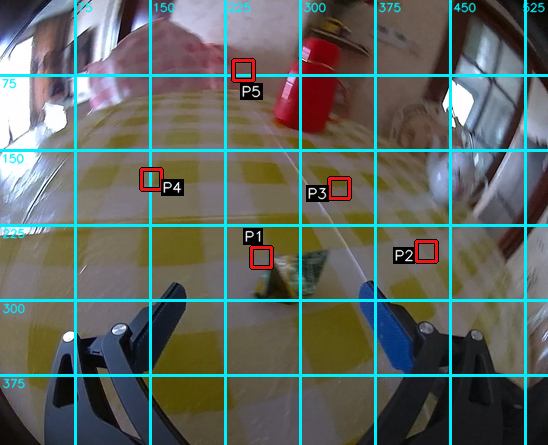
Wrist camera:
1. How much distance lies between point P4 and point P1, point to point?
16.4 cm.
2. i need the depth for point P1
18.0 cm.
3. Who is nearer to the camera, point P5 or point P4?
Point P4.
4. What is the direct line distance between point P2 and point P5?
119.6 cm.
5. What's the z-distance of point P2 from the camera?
25.0 cm.
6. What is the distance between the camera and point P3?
30.3 cm.
